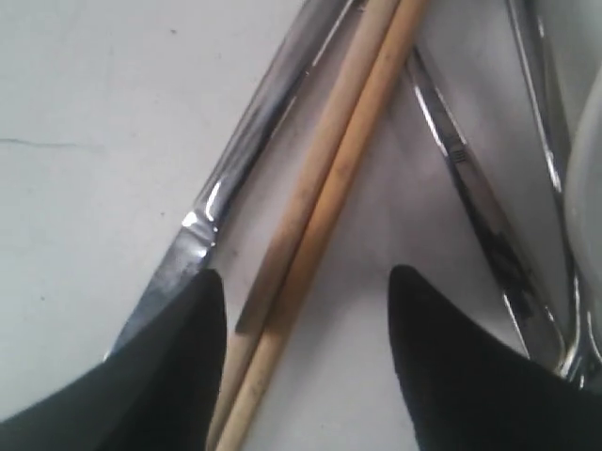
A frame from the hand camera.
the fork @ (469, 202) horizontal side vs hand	right
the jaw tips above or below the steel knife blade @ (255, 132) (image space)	below
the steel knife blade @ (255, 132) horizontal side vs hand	left
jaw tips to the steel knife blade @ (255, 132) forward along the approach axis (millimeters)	33
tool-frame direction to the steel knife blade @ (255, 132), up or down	up
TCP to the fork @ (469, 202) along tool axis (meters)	0.02
